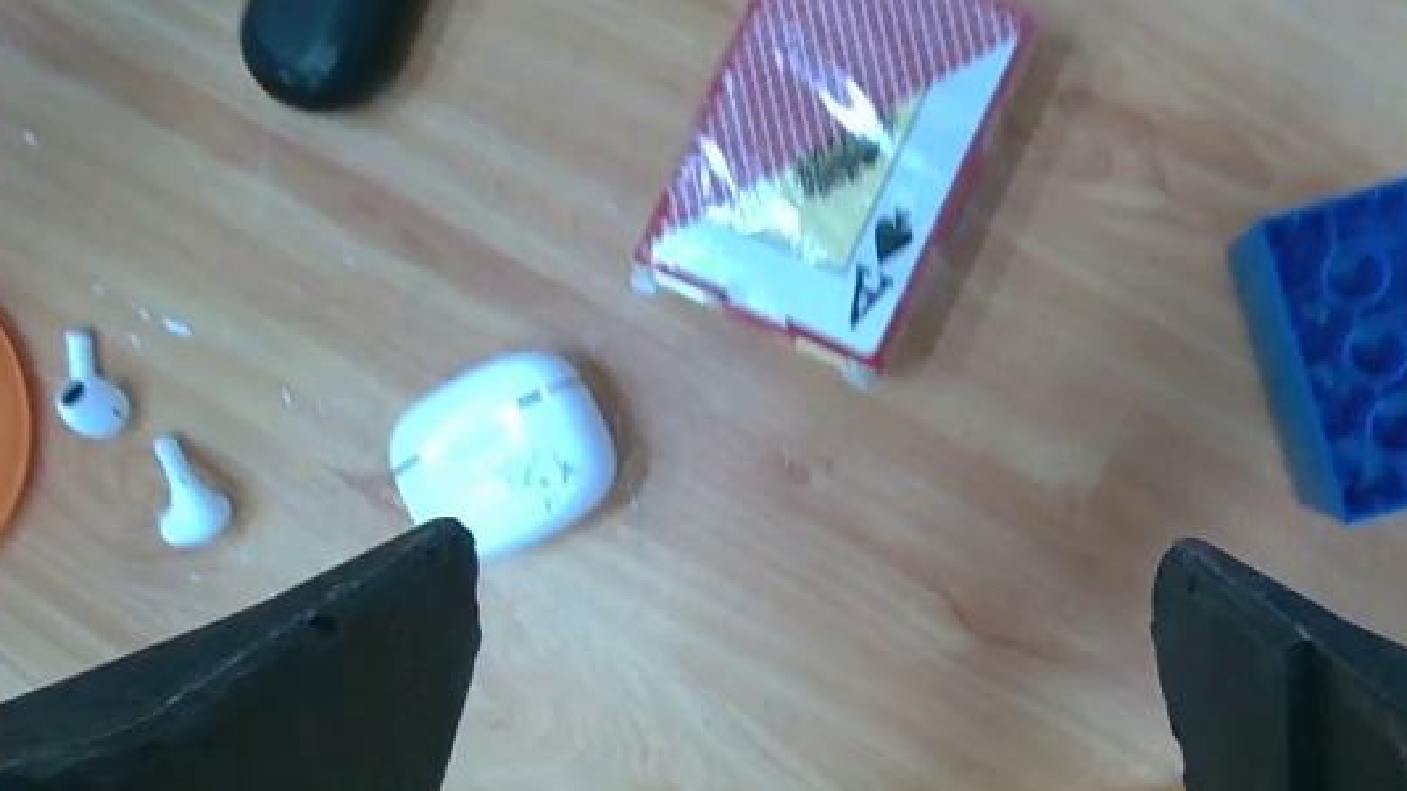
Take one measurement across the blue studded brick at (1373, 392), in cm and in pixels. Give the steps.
Actual size ~ 6.4 cm
Endpoints: (1318, 200), (1406, 507)
Size in the image = sqrt((1406 - 1318)**2 + (507 - 200)**2) = 319 px
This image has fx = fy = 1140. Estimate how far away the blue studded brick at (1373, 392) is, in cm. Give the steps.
Depth = focal length * actual size / size in the image = 1140 * 6.4 / 319 = 22.9 cm
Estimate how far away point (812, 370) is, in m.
0.285
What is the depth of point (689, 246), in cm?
26.7
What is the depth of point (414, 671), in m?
0.125
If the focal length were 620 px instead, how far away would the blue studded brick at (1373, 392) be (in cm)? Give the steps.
Depth = focal length * actual size / size in the image = 620 * 6.4 / 319 = 12.4 cm
